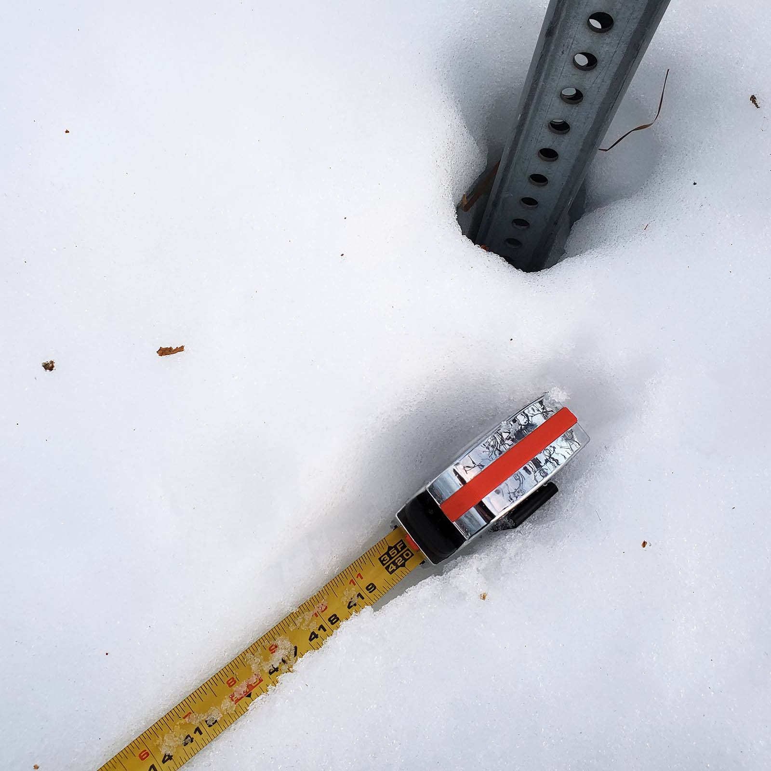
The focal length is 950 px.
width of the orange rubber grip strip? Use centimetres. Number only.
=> 0.9
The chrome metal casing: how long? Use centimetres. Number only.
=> 8.2
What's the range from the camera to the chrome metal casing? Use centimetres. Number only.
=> 39.0
